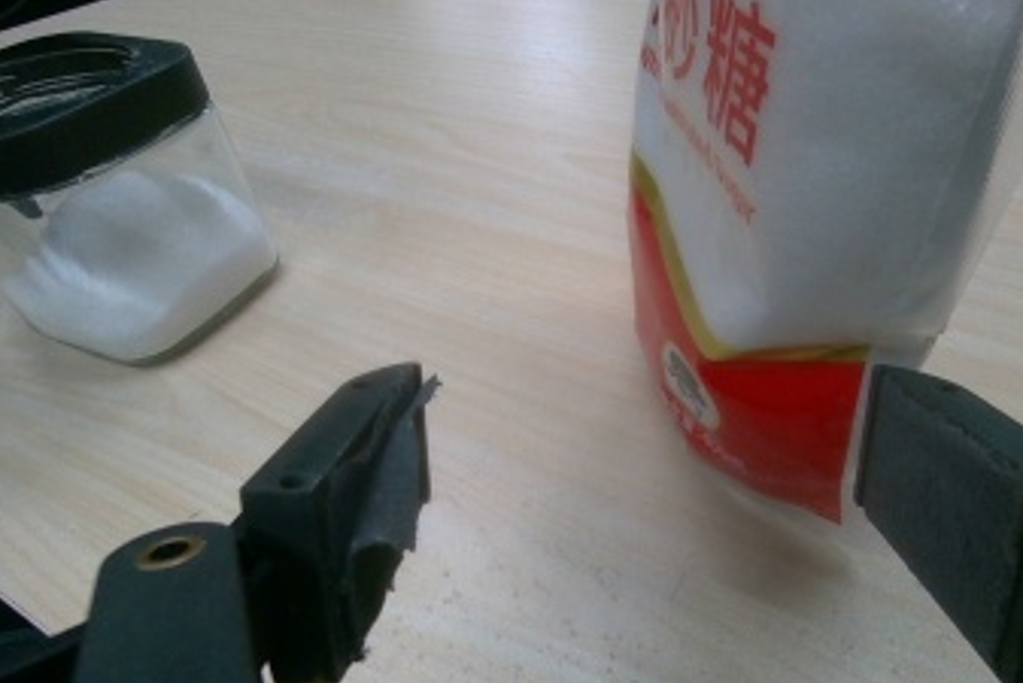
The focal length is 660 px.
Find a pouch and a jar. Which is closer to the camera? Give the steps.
Pouch: pixel (821, 177), depth ≈ 9.3 cm
Jar: pixel (135, 253), depth ≈ 20.9 cm
Comparison: 9.3 < 20.9
Closer: pouch
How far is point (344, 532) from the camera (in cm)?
5.8
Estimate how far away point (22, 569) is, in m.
0.173
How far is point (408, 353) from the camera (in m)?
0.221
